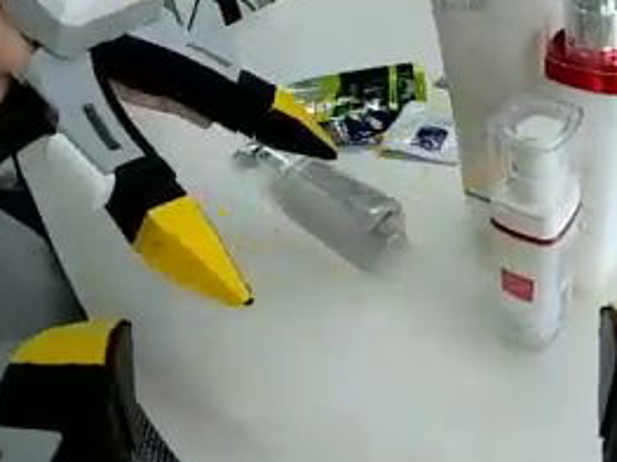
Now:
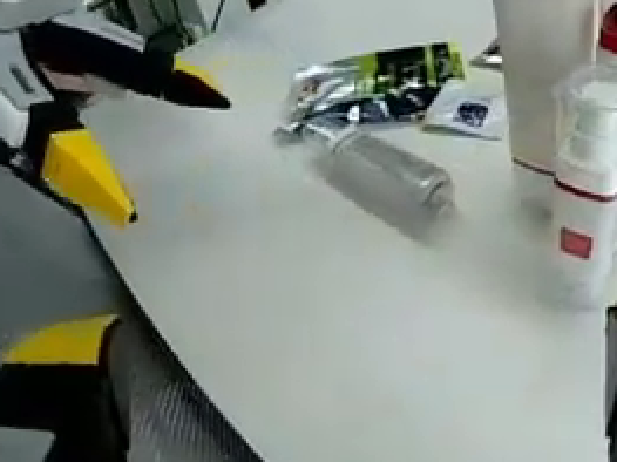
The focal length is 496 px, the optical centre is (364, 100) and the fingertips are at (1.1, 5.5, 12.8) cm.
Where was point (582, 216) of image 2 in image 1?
[525, 258]
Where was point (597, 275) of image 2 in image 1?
[544, 316]
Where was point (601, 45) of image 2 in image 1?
[547, 74]
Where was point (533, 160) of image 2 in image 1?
[483, 192]
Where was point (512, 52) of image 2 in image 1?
[457, 80]
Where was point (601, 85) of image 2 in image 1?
[541, 120]
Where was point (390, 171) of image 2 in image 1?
[340, 199]
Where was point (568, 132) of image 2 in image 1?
[504, 173]
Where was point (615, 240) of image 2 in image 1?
[563, 279]
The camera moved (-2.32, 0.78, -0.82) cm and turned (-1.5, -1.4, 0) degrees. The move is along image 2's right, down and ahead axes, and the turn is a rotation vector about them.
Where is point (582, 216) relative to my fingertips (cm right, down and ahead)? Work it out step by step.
Same point in image 1: (525, 258)
Lens distortion: too large to triangulate
Depth by eye ≈ 17.7 cm
Right of the camera ≈ 8.6 cm
Down from the camera ≈ 4.6 cm
Offset = (right, down, depth) − fingertips = (8.6, 4.6, 17.7) − (1.1, 5.5, 12.8) = (7.5, -0.9, 4.9) cm
Would the fingertips close on that exact spot? no
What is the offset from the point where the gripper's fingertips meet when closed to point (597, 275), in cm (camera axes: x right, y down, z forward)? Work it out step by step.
Same point in image 1: (544, 316)
Lens distortion: too large to triangulate
Depth by eye ≈ 19.1 cm
Right of the camera ≈ 10.2 cm
Down from the camera ≈ 7.7 cm
Offset = (right, down, depth) − fingertips = (10.2, 7.7, 19.1) − (1.1, 5.5, 12.8) = (9.1, 2.2, 6.3) cm
Would the fingertips close on that exact spot? no
